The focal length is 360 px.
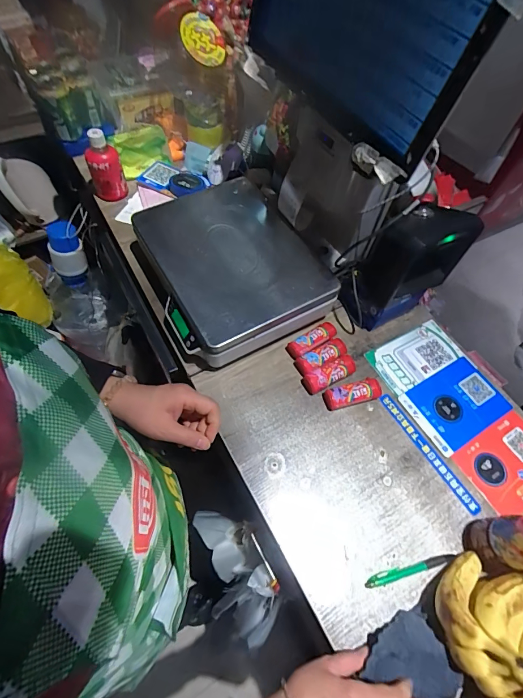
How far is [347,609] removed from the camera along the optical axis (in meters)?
0.478

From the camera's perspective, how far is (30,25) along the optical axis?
3.014ft

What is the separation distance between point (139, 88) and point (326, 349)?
818 millimetres

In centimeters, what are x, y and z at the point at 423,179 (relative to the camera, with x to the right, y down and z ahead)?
(23.9, -25.0, 53.4)

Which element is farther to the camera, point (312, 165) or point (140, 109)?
point (140, 109)

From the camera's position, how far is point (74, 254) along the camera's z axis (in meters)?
1.070

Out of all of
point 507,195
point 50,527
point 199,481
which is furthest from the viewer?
point 507,195

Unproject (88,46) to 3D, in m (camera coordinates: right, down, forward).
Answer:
(-0.467, -0.814, 0.973)

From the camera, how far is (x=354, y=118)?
49.1cm

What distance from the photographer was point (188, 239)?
0.666m

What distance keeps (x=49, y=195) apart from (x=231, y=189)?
2.738ft

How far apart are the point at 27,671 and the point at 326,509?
1.422ft

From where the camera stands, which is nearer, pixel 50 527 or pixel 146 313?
pixel 50 527

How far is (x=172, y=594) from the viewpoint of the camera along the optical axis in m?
0.451

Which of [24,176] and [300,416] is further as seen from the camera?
[24,176]

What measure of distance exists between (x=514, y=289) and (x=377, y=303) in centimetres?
188.0

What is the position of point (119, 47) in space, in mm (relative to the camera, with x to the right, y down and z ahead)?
(-417, -885, 1065)

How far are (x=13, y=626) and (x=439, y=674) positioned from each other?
0.483 meters

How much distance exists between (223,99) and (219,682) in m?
1.632

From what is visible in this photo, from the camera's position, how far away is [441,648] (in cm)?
43.9

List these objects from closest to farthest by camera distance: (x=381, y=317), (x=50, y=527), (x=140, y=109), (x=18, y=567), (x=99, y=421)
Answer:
1. (x=18, y=567)
2. (x=50, y=527)
3. (x=99, y=421)
4. (x=381, y=317)
5. (x=140, y=109)

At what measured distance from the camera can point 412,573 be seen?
500 mm

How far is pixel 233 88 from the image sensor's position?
0.919 metres
